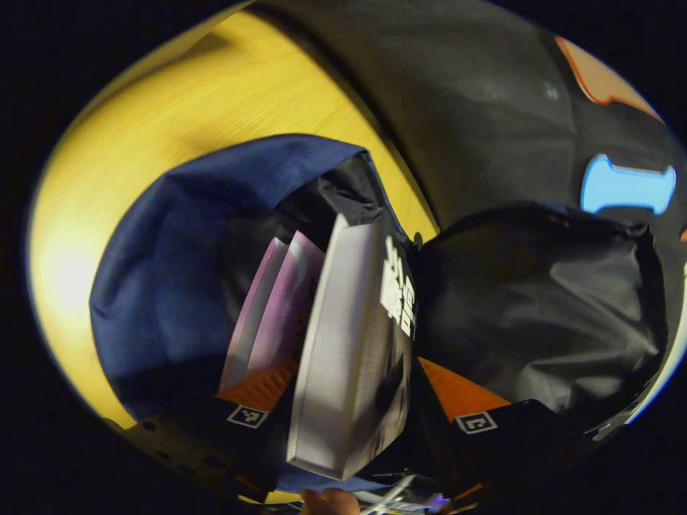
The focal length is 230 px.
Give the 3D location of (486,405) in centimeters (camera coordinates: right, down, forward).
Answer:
(5.8, 7.2, 6.3)

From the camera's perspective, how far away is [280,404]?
7.6cm

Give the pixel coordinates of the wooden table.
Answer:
(160, 143)

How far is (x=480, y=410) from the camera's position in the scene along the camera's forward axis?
0.199ft

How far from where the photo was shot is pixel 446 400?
76 mm

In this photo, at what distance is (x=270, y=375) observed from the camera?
10.3cm

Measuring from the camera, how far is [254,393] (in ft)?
0.271

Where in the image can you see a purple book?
(283,300)

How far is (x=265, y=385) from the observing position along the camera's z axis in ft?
0.302

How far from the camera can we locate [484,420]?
5.0 cm

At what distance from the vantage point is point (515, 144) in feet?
0.603

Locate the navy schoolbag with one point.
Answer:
[174,250]
